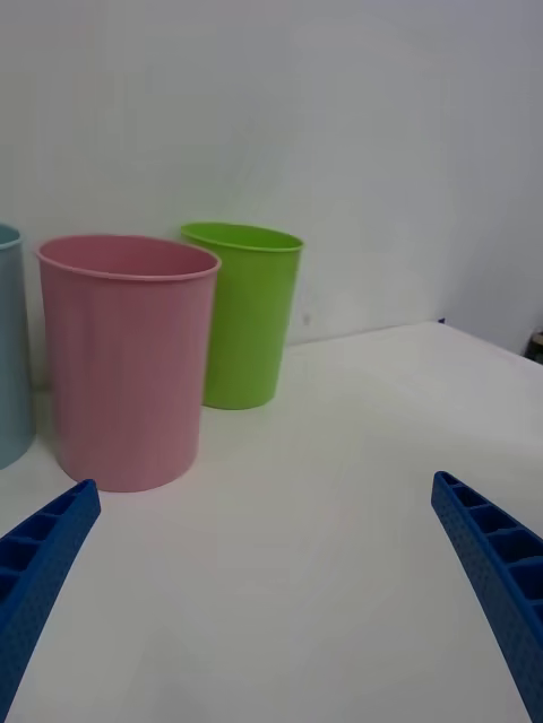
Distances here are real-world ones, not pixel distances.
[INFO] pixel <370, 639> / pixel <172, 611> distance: 14.6cm
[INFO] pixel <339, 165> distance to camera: 71.8cm
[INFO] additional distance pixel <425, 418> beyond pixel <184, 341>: 25.0cm
